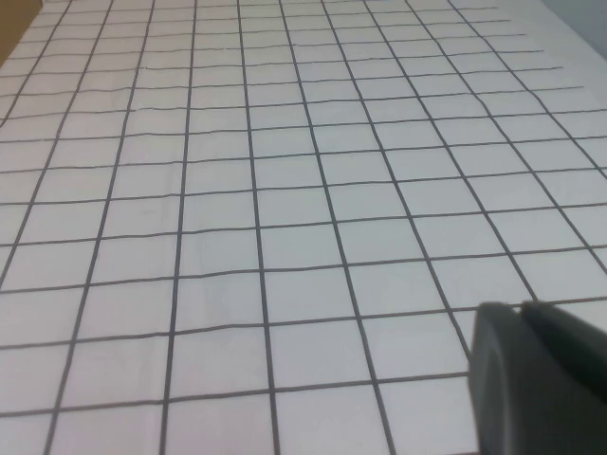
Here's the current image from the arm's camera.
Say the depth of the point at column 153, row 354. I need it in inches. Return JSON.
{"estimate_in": 11}

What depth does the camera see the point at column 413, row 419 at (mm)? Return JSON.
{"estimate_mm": 249}

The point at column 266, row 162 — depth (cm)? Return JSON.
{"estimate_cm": 41}

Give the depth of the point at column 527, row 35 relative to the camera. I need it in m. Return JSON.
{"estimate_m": 0.58}

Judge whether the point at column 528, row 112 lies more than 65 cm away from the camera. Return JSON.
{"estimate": false}

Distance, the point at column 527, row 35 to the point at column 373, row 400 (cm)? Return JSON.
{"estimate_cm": 47}

